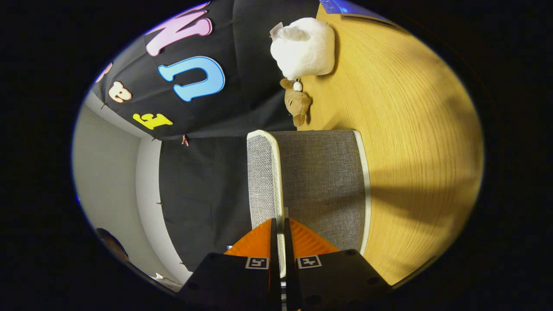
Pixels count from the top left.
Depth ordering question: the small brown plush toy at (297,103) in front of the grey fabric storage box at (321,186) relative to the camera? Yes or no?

no

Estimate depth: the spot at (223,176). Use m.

approx. 1.056 m

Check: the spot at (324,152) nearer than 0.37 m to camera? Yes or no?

yes

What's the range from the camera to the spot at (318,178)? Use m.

approx. 0.180 m

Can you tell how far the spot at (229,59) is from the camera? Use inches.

approx. 15.9 in

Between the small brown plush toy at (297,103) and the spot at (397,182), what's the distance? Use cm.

approx. 39.4 cm

